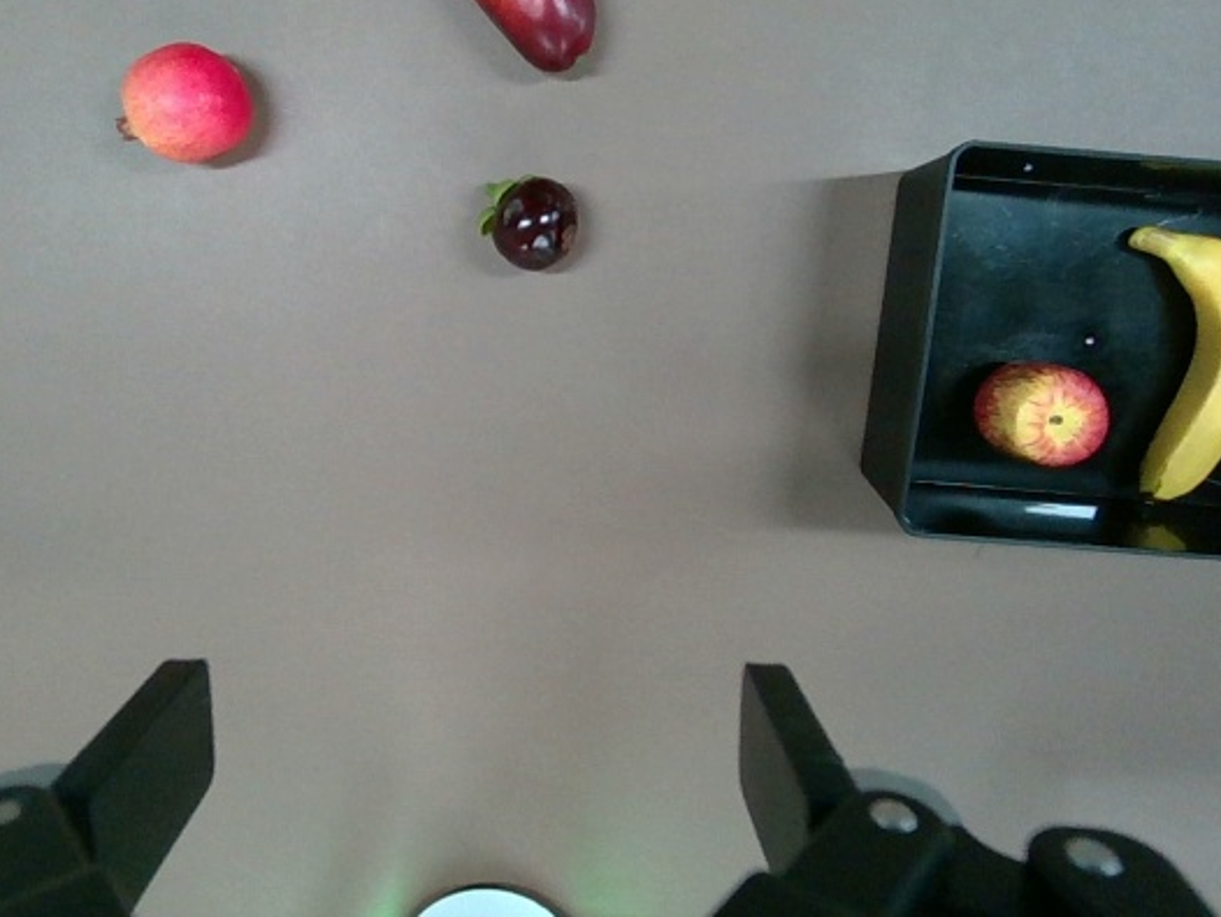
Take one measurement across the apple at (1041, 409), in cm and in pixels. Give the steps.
Real size ≈ 6.5 cm
Opposite edges: (1041, 363), (1041, 463)
Size in the image = 463 - 363 = 100 px
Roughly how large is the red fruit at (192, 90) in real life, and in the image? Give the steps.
Real size ≈ 7.4 cm
Opposite edges: (160, 155), (212, 51)
Size in the image = sqrt((212 - 160)^2 + (155 - 51)^2) = 116 px
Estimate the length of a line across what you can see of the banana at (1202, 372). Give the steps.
Real size ≈ 16.3 cm
Opposite edges: (1196, 235), (1207, 474)
Size in the image = sqrt((1207 - 1196)^2 + (474 - 235)^2) = 239 px
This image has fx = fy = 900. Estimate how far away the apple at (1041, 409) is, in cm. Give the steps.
Depth = focal length * real size / size in the image = 900 * 6.5 / 100 = 58.5 cm
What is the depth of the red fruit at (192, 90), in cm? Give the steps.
Depth = focal length * real size / size in the image = 900 * 7.4 / 116 = 57.4 cm
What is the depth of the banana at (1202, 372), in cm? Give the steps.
Depth = focal length * real size / size in the image = 900 * 16.3 / 239 = 61.4 cm
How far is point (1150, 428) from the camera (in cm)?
64.6
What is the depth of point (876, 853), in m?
0.098
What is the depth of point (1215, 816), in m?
0.693
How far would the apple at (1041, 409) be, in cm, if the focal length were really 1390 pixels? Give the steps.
Depth = focal length * real size / size in the image = 1390 * 6.5 / 100 = 90.3 cm
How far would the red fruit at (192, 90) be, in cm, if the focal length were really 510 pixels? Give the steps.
Depth = focal length * real size / size in the image = 510 * 7.4 / 116 = 32.5 cm
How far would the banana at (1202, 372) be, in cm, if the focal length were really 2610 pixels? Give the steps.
Depth = focal length * real size / size in the image = 2610 * 16.3 / 239 = 178.0 cm
